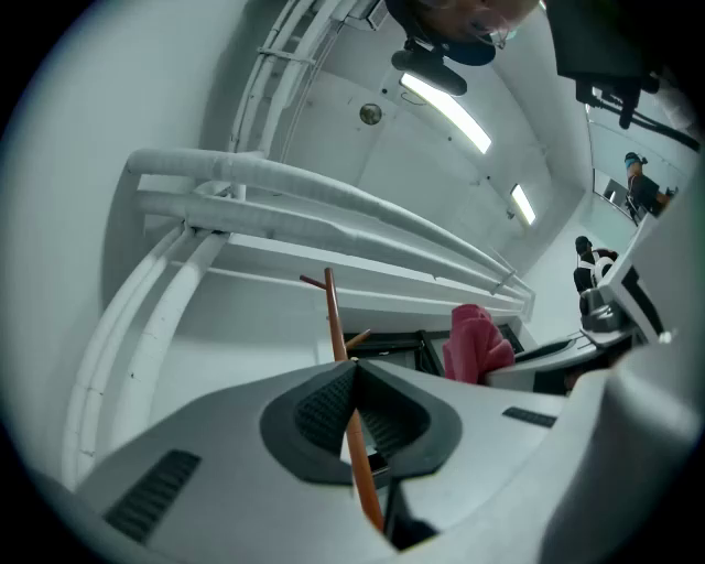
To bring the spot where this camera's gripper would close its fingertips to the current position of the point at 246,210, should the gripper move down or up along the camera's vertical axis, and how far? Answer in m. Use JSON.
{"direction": "up", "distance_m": 0.345}

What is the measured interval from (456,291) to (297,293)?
1.384 metres

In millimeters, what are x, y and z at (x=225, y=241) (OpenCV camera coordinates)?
(-586, -185, 636)

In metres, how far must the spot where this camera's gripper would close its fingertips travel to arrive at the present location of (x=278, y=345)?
0.614

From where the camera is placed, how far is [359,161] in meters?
1.492

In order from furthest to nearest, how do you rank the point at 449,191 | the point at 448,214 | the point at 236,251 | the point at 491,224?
1. the point at 491,224
2. the point at 448,214
3. the point at 449,191
4. the point at 236,251

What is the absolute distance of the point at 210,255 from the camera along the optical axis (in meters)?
0.519

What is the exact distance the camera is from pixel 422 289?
4.110 ft

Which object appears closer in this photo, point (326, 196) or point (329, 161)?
point (326, 196)

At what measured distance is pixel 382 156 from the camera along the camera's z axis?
1502 mm

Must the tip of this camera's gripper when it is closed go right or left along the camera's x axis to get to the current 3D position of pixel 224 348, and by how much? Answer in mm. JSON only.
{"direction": "left", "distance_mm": 482}

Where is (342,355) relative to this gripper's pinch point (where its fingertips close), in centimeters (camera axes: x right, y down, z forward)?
(-3.4, 11.0, 24.2)

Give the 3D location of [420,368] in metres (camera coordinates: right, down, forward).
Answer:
(0.526, 0.685, 1.178)

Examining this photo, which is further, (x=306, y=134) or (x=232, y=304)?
(x=306, y=134)

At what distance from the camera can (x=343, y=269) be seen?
3.132 feet

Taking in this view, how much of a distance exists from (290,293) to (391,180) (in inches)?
66.31

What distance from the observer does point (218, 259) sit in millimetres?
714

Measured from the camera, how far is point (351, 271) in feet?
3.214

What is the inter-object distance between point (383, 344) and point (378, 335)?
0.076 metres

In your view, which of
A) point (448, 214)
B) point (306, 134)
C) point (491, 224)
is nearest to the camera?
point (306, 134)

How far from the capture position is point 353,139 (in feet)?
4.371

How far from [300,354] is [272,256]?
50.4 cm

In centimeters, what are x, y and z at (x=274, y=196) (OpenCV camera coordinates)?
(-64.6, -70.2, 119.5)

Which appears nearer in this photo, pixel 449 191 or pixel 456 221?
pixel 449 191

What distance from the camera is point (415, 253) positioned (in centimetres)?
95.2

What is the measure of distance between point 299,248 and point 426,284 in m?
0.960

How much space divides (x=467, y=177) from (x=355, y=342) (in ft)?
8.704
